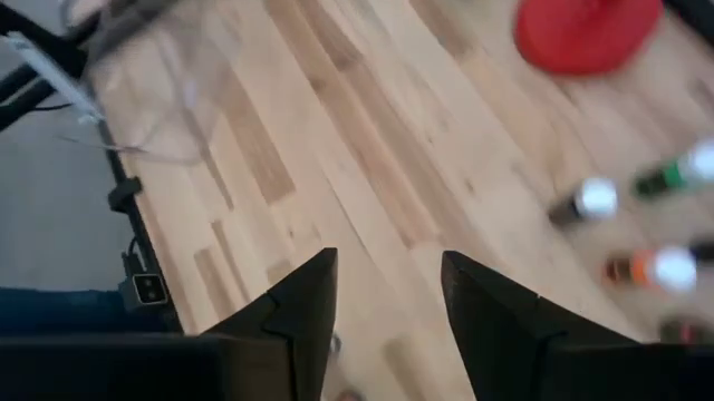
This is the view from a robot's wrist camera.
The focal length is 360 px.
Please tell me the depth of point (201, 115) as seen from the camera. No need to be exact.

552 mm

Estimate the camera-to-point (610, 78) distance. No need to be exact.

420 mm

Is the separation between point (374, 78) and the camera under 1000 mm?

Yes

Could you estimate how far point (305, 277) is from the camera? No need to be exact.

84 mm

